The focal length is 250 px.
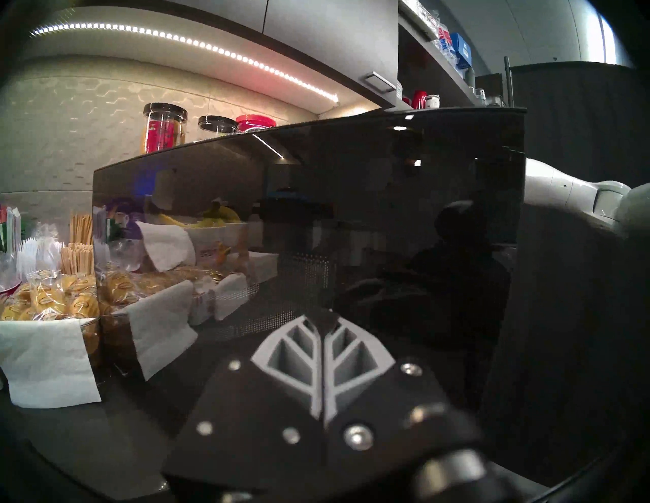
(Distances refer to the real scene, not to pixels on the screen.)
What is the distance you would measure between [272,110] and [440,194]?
0.90m

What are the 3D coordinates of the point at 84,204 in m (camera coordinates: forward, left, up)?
(0.520, 0.601, 0.114)

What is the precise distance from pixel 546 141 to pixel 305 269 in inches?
39.08

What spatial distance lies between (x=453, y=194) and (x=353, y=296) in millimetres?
63

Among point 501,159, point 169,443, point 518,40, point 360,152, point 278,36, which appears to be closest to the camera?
point 501,159

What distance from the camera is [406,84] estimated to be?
115.2 cm

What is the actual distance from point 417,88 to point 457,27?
1.37 m

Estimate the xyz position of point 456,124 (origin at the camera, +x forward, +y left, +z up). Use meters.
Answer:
(0.096, -0.056, 0.053)

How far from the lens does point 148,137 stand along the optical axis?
462 mm

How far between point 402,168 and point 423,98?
1264 millimetres

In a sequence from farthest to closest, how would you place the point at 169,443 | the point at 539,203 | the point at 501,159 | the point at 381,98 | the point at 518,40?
the point at 518,40
the point at 381,98
the point at 539,203
the point at 169,443
the point at 501,159

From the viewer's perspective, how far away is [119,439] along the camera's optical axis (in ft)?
0.69

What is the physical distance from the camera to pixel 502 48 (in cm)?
184.9

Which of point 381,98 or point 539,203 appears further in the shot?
point 381,98

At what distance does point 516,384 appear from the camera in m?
0.83

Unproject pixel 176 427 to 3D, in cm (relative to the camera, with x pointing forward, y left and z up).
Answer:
(25.0, 17.3, -21.0)

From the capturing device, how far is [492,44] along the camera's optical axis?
6.053 ft

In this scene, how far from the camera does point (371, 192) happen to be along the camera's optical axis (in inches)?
4.46

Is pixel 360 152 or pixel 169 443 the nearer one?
pixel 360 152

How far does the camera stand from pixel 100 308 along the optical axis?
291 millimetres

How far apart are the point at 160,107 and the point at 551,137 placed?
3.640 ft

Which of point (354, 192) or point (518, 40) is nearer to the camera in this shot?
point (354, 192)

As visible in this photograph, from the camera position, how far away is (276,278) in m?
0.13
